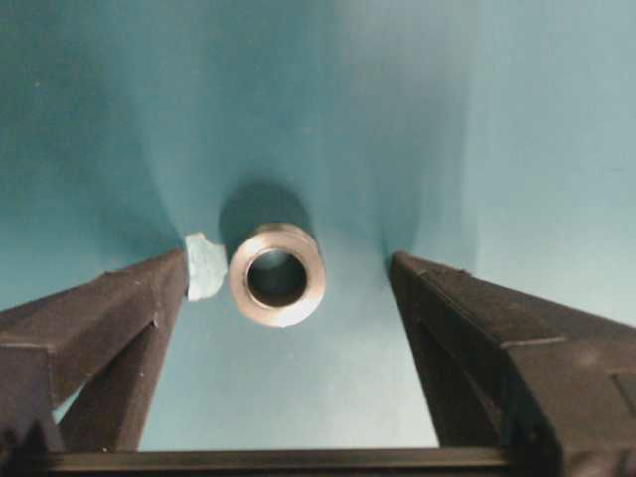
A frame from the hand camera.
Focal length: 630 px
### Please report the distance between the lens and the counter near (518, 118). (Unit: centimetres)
15.6 cm.

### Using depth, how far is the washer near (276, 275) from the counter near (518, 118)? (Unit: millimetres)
71 mm.

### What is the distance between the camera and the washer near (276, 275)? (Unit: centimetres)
15.9 cm.

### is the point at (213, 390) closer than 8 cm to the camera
No.

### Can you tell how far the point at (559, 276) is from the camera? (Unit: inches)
6.5 in.

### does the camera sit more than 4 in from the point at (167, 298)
Yes.

